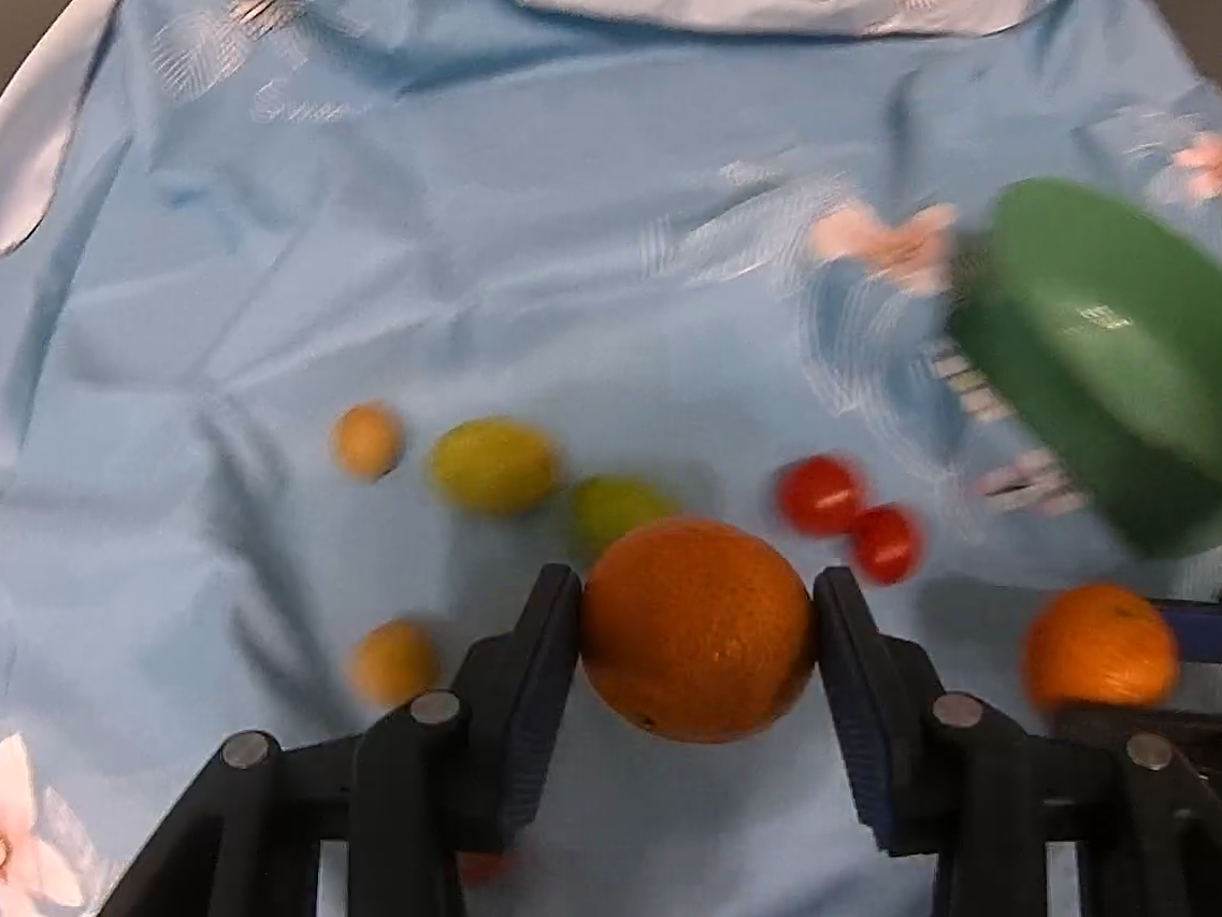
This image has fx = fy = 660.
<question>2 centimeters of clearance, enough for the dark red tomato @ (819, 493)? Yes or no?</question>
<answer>No.</answer>
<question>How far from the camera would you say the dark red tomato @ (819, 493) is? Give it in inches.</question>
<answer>Roughly 8.7 inches.</answer>
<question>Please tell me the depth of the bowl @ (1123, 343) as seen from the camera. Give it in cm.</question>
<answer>Approximately 33.3 centimeters.</answer>
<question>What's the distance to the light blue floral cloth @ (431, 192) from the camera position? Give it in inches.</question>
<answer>It's about 12.5 inches away.</answer>
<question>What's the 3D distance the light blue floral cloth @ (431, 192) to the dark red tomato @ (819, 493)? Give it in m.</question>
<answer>Roughly 0.255 meters in a straight line.</answer>
